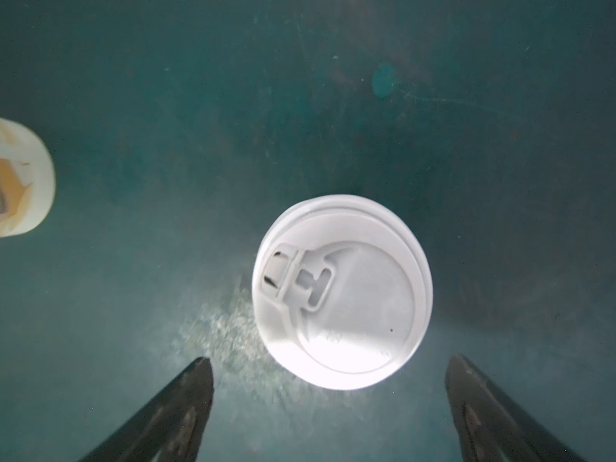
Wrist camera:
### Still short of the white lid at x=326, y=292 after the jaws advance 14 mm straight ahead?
yes

